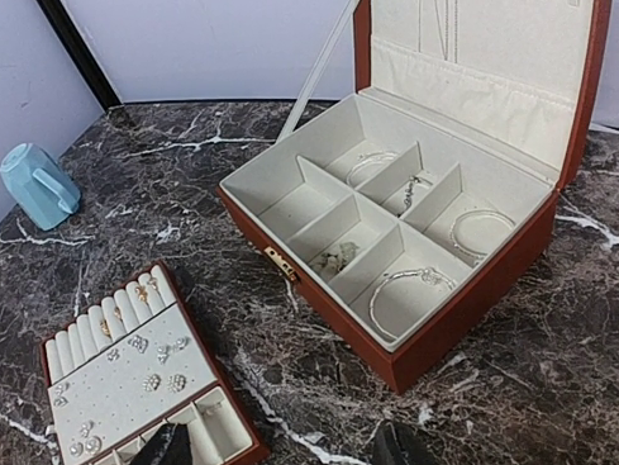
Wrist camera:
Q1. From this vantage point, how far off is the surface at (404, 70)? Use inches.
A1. 14.7 inches

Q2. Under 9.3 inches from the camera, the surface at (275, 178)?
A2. no

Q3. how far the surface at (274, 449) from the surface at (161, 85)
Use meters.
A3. 0.647 meters

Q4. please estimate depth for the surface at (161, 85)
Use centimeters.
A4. 71.2 centimeters

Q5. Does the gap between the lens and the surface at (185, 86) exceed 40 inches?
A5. no

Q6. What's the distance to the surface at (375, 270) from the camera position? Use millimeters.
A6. 330 millimeters

